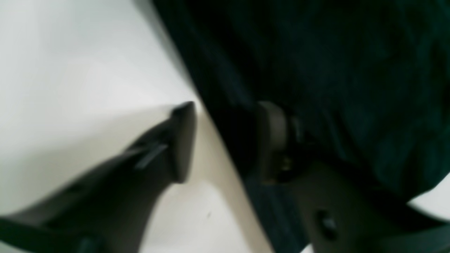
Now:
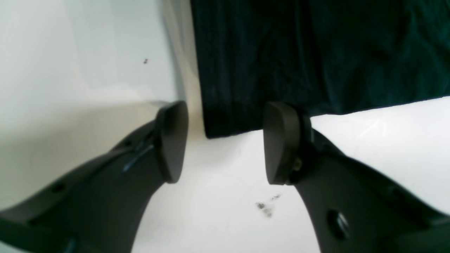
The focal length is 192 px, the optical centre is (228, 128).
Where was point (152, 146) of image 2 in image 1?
on the gripper
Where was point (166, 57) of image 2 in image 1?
[223, 220]
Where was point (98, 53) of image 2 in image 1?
[171, 234]
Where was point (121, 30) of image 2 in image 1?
[182, 212]
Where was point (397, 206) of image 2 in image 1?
on the gripper
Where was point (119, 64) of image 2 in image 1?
[189, 237]
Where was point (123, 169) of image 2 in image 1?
on the gripper
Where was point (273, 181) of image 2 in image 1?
on the gripper
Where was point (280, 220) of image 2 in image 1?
out of view
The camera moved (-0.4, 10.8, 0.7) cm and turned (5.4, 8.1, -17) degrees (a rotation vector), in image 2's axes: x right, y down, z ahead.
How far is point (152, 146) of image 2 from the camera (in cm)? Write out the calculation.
Same point in image 1: it moves with the camera, so can't triangulate
Depth ≈ 7.9 cm
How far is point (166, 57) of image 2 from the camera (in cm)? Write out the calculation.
Same point in image 1: (223, 220)
Lens distortion: small
Corrected for the turn = (223, 220) rotated by (-5.4, -8.1, 17) degrees = (163, 236)
Disparity in y = 236 − 57 = 179 px
Pixels from centre = 236 − 128 = 108 px
Depth = (focal length × move down − pixels from centre × move ahead) ÷ disparity = (192 × 10.8 − 108 × 0.7) ÷ 179 = (2073.6 − 75.6) ÷ 179 = 1998 ÷ 179 = 11.2 cm
